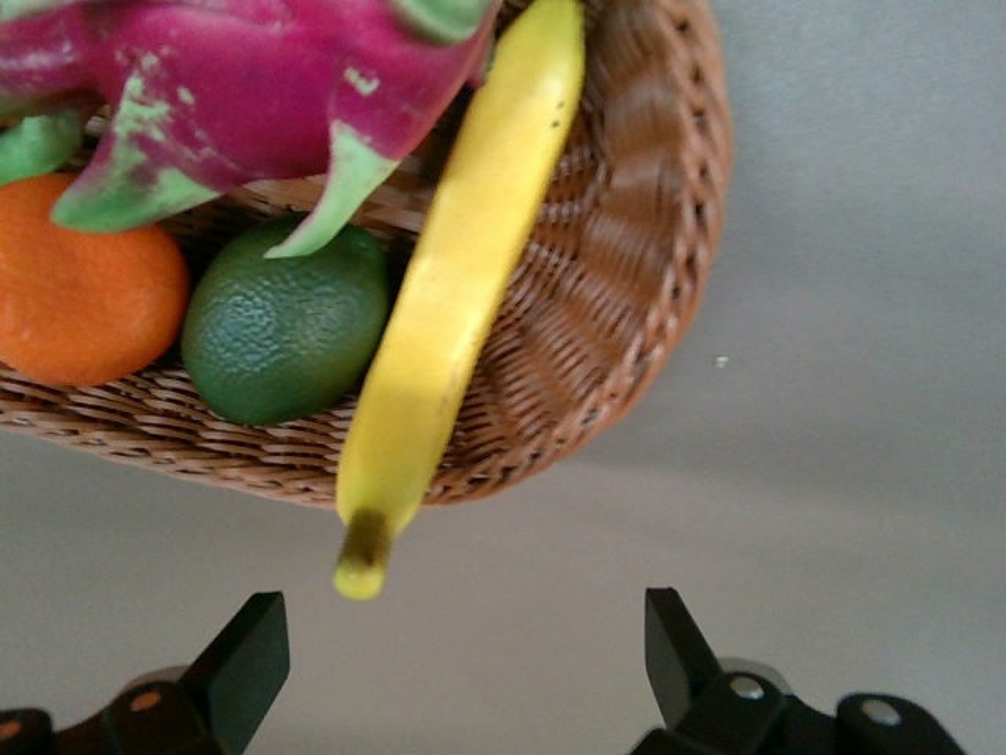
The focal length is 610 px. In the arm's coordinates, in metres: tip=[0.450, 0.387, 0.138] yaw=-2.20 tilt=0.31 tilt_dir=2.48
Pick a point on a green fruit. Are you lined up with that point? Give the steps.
Green fruit: at (286, 337)
Going straight down, the gripper lands at: (477, 460)
Error right in the image ≈ -0.060 m
Error up in the image ≈ 0.054 m
Image right, in the arm's axes = (cos(yaw), sin(yaw)) = (cos(-2.20), sin(-2.20)) = (-0.589, -0.808)
Image up, in the arm's axes = (-sin(yaw), cos(yaw)) = (0.808, -0.589)
Move = error right * image right + error up * image up = -0.060 * (-0.589, -0.808) + 0.054 * (0.808, -0.589) = (0.079, 0.017) m
Target = tip + move = (0.450, 0.387) + (0.079, 0.017) = (0.529, 0.404) m
Distance to move = sqrt(0.079^2 + 0.017^2) = 0.081 m
Lined up (within 0.02 m)? 0.081 >= 0.02, so no
